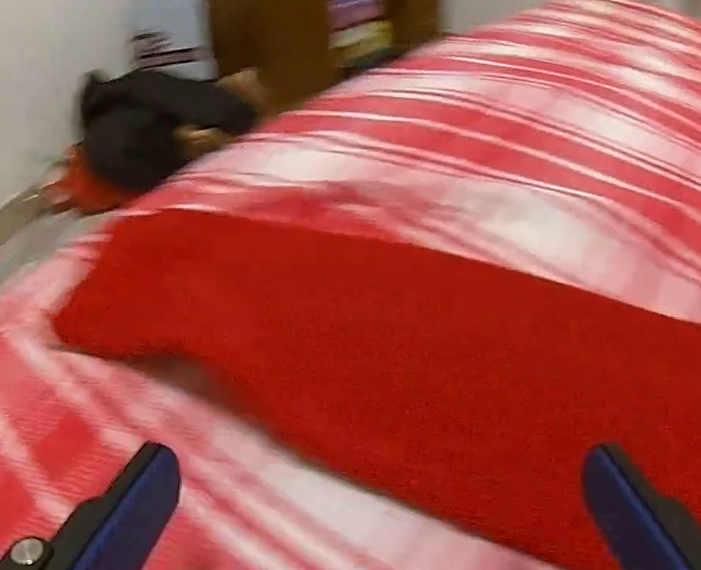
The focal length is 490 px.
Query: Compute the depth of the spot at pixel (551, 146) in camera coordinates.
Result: Looks like 30.4 centimeters.
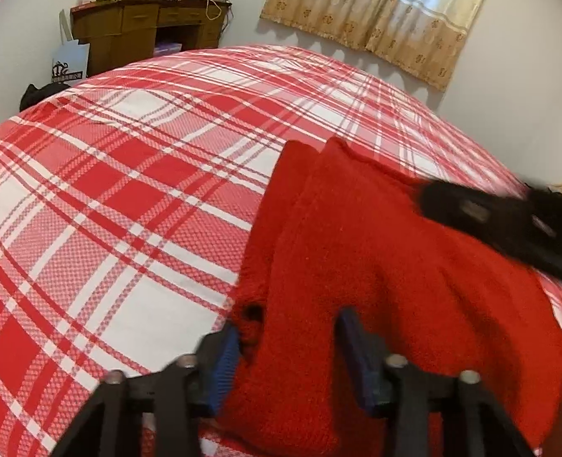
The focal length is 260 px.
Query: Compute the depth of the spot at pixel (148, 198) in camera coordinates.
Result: Looks like 14.7 centimeters.
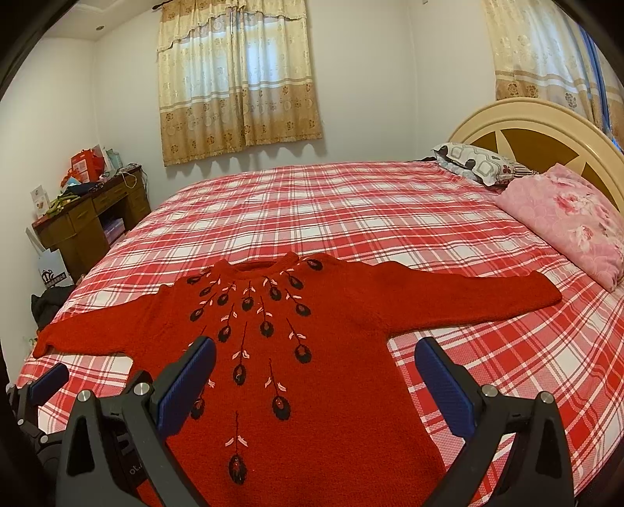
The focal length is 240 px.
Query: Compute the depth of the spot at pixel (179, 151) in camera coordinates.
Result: Looks like 173.7 centimeters.
